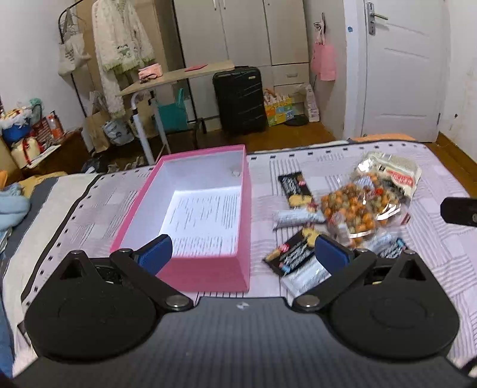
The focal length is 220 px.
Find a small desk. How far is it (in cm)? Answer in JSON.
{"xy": [179, 76], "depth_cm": 90.7}
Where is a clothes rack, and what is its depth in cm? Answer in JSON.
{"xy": [79, 92], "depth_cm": 138.2}
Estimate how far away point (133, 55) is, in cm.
121.1
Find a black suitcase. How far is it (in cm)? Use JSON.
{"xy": [240, 100], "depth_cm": 156.1}
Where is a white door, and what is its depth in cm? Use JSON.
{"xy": [402, 72], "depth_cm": 106.1}
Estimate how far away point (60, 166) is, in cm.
91.0
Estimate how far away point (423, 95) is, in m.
1.131
